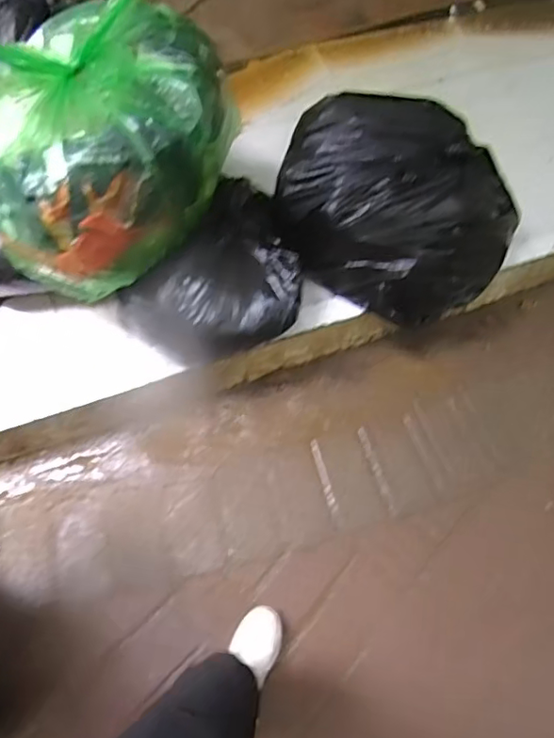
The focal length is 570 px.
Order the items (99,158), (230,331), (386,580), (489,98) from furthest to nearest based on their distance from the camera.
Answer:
(489,98)
(386,580)
(230,331)
(99,158)

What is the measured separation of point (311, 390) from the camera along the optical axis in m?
1.361

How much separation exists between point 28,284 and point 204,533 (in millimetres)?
637

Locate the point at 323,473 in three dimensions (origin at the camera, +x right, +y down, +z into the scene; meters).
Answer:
(0.104, 0.234, 1.278)

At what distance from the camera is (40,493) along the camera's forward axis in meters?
1.241

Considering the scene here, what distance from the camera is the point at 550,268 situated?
4.601 feet

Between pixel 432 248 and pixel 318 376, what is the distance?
403 mm

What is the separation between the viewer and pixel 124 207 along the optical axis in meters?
0.933

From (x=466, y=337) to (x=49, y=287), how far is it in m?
0.959

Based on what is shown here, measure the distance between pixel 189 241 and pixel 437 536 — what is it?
0.799 meters

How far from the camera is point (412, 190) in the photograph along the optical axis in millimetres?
1100

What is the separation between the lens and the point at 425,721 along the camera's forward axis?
1.144m

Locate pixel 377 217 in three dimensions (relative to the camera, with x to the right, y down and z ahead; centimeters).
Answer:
(19.3, -29.0, 110.3)

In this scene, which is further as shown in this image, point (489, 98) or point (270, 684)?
point (489, 98)

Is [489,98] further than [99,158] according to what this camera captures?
Yes

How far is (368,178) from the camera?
3.617ft

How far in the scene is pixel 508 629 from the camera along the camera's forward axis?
3.913 feet

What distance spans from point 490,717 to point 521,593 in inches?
9.77

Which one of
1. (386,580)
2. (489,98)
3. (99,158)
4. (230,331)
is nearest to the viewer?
(99,158)

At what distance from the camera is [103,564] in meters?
1.206

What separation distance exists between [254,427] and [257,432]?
0.013 meters

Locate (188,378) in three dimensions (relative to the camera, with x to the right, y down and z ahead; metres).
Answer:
(-0.195, 0.022, 1.274)

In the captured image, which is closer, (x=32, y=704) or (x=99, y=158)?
(x=99, y=158)
